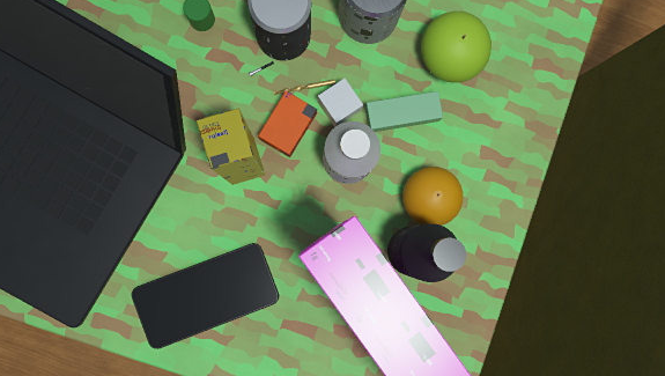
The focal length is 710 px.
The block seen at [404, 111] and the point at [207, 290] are 12 inches apart.
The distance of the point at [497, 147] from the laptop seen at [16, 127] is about 22 inches.
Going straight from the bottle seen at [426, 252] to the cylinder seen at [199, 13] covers 15 inches.
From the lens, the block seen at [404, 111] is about 33 inches away.
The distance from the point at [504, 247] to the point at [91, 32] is 20 inches.
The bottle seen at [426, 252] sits 26 inches from the camera.
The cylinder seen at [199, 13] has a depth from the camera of 33 inches.
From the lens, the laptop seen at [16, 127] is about 33 inches away.
